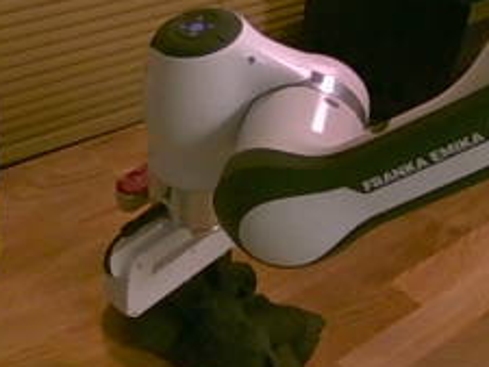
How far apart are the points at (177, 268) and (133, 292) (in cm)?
5.0
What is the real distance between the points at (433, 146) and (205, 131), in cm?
18.5
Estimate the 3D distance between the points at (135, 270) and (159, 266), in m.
0.032
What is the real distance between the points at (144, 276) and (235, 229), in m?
0.161
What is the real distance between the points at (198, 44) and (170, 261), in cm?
21.5
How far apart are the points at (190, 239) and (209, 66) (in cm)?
19.6
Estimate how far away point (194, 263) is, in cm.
78.5
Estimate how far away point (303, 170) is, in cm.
57.1
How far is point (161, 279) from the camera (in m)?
0.761
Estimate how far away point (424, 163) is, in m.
0.546
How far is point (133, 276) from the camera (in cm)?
72.9
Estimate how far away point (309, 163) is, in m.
0.572
